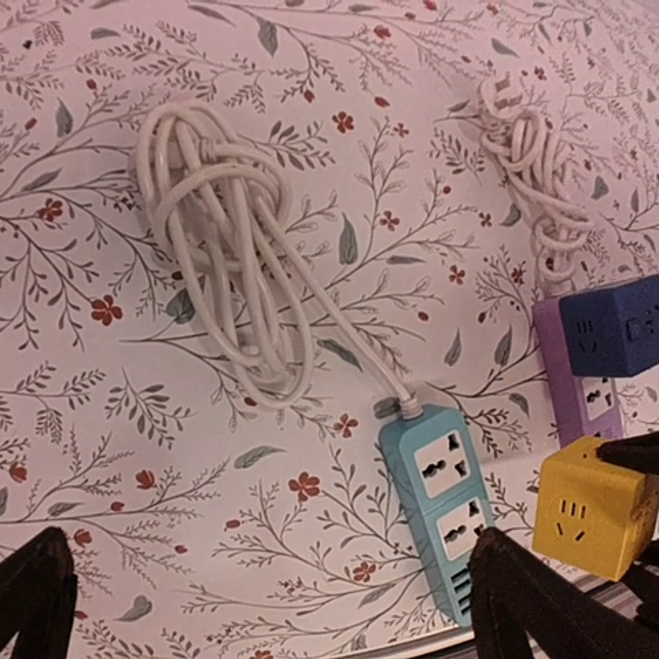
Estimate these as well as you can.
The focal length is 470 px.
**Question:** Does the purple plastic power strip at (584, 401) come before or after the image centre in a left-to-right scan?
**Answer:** After.

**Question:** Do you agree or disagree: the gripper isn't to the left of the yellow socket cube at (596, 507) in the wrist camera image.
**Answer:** Disagree.

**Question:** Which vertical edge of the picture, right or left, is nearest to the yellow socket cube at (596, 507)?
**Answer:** Right.

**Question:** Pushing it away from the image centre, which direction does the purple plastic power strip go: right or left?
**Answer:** Right.

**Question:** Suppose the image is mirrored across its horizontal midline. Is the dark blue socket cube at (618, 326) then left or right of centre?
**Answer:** Right.

